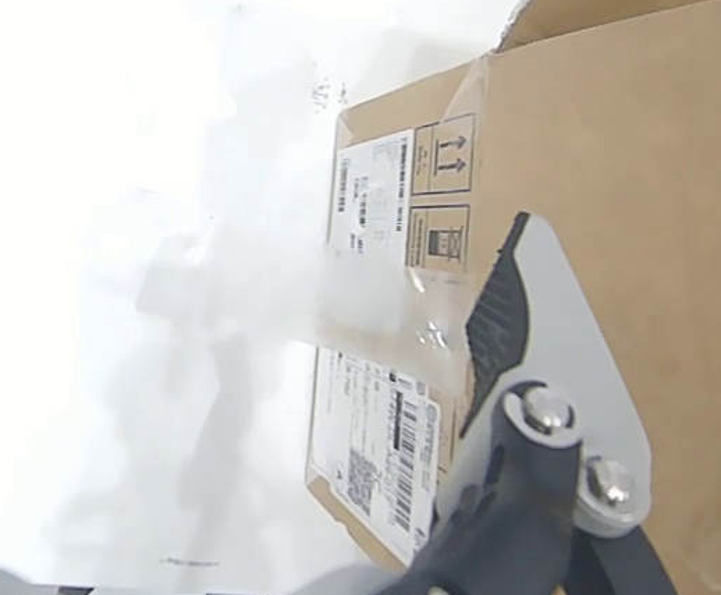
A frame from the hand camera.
**does pixel <98, 289> exceed 18cm in distance from the camera
True or false?**
true

**Of pixel <110, 369> and pixel <441, 10>, is the latter farther from the camera? True or false?**
true

**Please determine how far apart pixel <134, 361> and pixel <274, 95> are.**
18.5cm

**Guess how far pixel <134, 361> is from the lens.**
38.8cm

